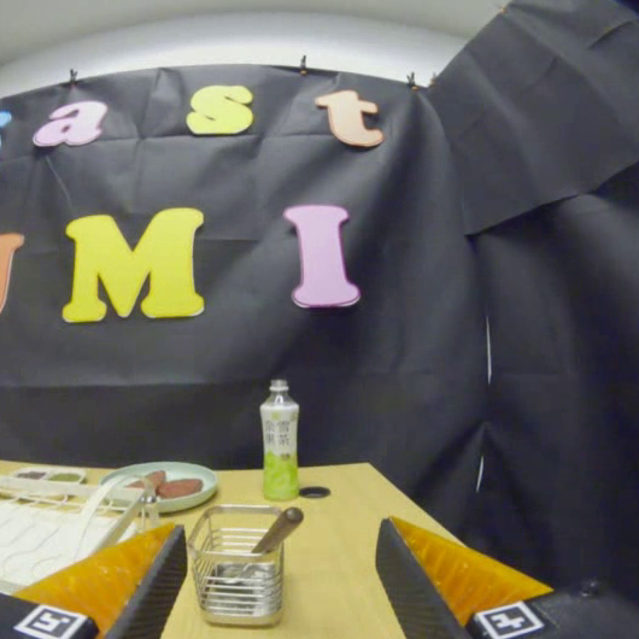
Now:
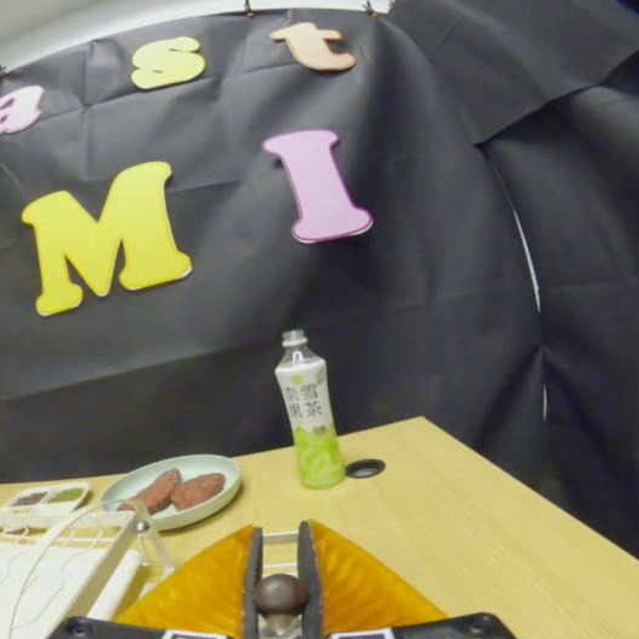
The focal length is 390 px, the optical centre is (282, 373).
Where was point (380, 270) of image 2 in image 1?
[359, 338]
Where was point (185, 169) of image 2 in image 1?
[215, 220]
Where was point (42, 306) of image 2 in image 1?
[68, 314]
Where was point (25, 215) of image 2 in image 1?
[69, 229]
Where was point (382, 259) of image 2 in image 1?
[363, 329]
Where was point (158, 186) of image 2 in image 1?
[190, 231]
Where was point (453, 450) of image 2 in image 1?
[392, 494]
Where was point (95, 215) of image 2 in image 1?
[131, 244]
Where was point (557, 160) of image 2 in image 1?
[533, 261]
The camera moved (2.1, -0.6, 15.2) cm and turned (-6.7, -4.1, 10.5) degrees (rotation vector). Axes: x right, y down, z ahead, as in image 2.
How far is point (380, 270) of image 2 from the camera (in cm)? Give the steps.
Same point in image 1: (359, 338)
Lens distortion: too large to triangulate
Depth ≈ 74.7 cm
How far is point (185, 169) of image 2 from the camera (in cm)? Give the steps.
Same point in image 1: (215, 220)
Lens distortion: too large to triangulate
Depth ≈ 71.4 cm
